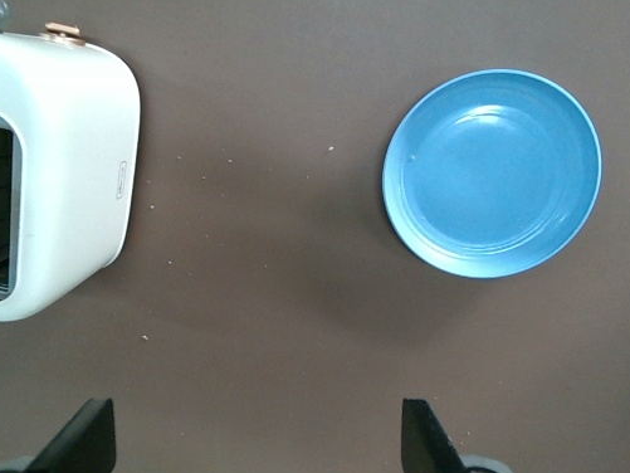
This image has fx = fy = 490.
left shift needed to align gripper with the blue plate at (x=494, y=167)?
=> no
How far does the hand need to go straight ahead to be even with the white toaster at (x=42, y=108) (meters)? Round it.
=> 0.19 m
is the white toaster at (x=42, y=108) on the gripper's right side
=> no
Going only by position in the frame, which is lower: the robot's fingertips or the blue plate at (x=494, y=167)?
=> the robot's fingertips
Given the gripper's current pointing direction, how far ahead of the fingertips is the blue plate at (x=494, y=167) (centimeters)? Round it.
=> 32 cm
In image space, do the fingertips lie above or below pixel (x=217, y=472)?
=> above
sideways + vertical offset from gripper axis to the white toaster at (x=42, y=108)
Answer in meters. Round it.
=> 0.16 m left and 0.13 m up
